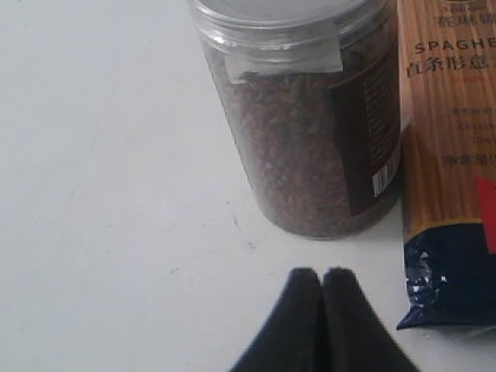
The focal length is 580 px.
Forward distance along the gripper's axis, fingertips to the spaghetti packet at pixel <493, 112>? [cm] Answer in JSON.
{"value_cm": 15.4}

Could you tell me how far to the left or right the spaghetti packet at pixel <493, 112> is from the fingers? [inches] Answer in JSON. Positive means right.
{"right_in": 3.2}

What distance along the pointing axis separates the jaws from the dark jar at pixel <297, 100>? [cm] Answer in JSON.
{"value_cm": 9.2}

